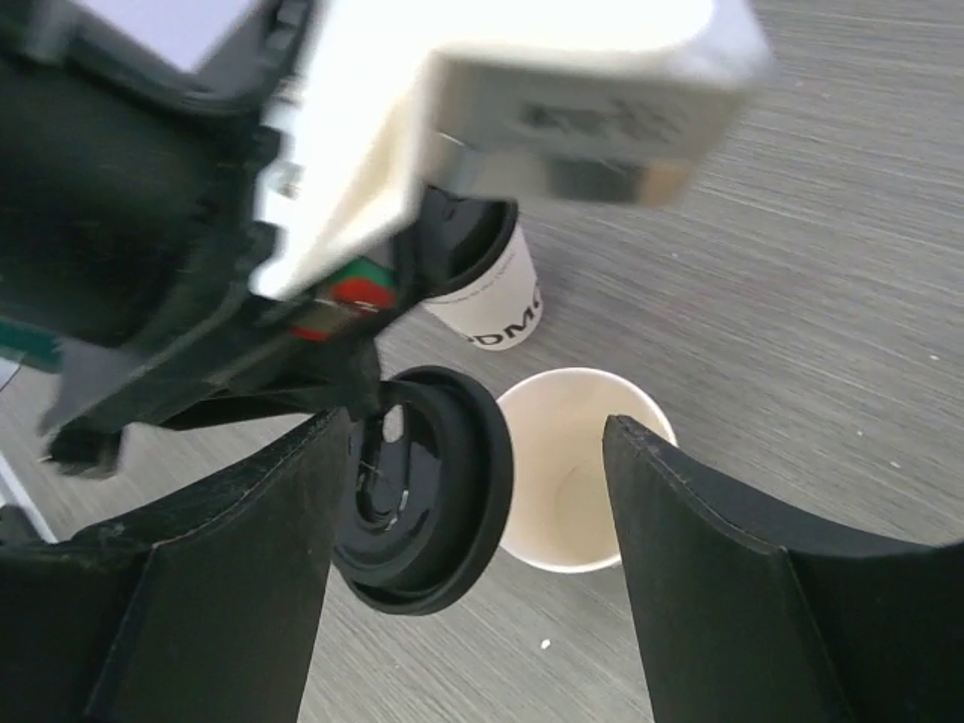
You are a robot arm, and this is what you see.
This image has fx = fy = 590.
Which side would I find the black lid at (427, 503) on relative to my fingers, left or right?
left

